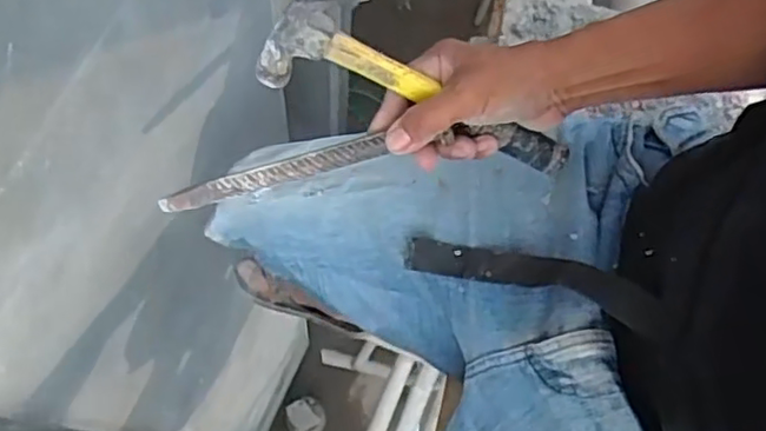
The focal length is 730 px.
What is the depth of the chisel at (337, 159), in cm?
50.9
